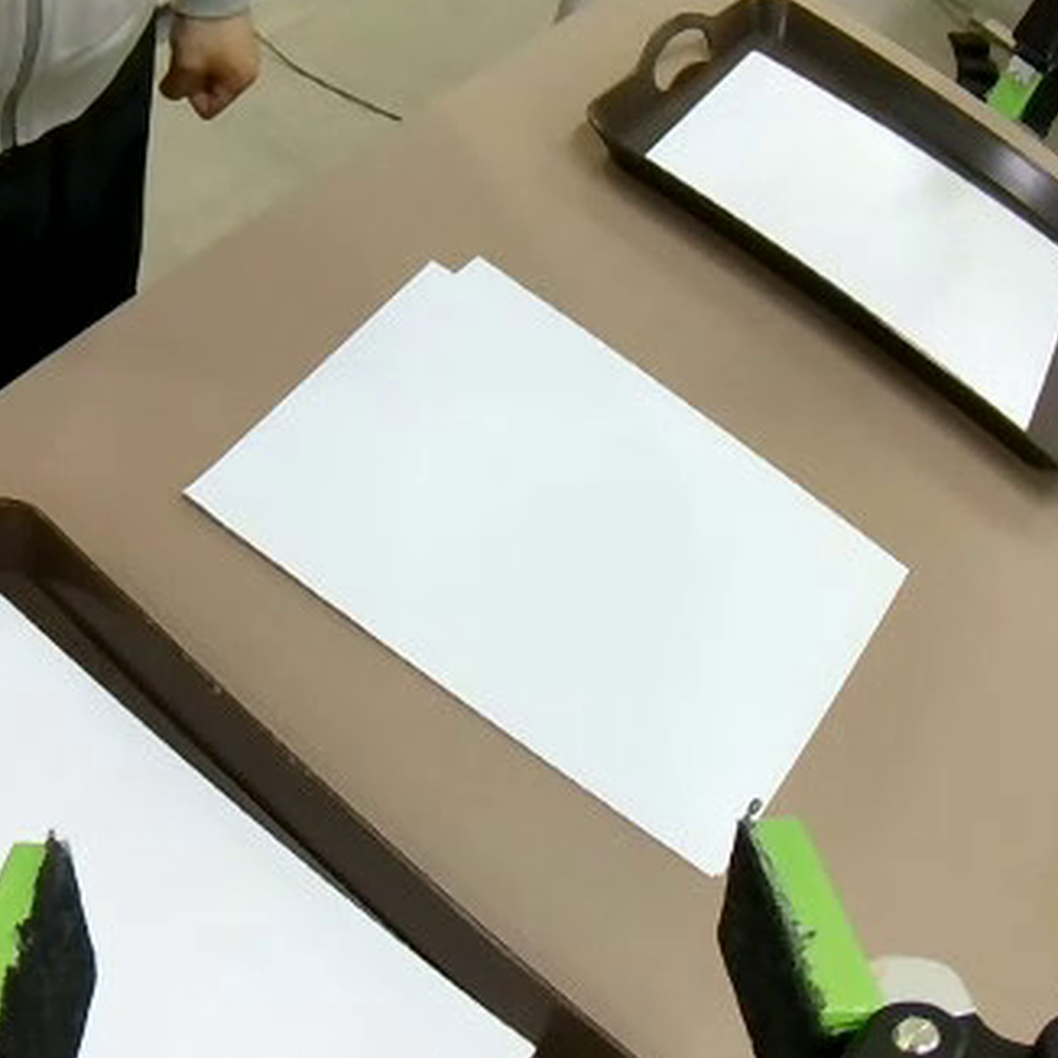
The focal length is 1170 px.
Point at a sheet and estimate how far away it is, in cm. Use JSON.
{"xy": [624, 589], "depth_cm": 55.1}
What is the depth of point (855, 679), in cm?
54.2
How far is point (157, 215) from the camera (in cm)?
185.3
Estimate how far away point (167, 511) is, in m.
0.537
